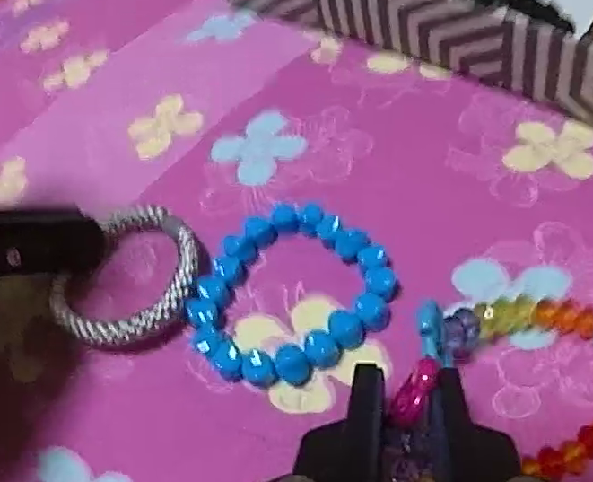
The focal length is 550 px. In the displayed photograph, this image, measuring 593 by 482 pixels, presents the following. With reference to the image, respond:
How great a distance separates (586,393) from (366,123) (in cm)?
13.4

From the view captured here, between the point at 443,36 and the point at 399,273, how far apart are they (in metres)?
0.110

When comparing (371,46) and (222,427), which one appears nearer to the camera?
(222,427)

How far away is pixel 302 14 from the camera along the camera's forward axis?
0.877 feet

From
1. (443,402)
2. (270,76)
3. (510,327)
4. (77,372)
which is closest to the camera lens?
(443,402)

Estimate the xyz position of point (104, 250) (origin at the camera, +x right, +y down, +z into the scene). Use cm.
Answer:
(-7.3, 0.4, 19.8)

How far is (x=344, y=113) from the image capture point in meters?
0.222

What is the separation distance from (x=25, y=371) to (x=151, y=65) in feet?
0.585

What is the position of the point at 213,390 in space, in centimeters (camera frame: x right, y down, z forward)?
(-2.5, 4.3, 15.4)

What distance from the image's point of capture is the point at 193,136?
0.760ft

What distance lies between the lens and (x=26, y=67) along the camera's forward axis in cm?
32.7

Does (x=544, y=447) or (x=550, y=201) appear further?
(x=550, y=201)

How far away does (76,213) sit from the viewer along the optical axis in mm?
187

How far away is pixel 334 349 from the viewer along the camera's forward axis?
14.9 centimetres

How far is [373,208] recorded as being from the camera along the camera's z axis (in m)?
0.186

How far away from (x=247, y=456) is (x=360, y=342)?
45mm

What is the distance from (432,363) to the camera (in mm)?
135

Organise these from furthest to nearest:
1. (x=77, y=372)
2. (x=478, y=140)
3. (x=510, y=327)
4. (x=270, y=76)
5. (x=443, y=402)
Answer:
(x=270, y=76) → (x=478, y=140) → (x=77, y=372) → (x=510, y=327) → (x=443, y=402)

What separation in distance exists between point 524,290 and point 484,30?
0.107 metres

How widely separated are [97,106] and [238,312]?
16.0cm

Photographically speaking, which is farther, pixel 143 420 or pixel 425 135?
pixel 425 135

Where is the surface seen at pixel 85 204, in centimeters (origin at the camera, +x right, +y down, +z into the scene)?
(-8.9, -1.5, 21.9)

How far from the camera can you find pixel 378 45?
0.824ft
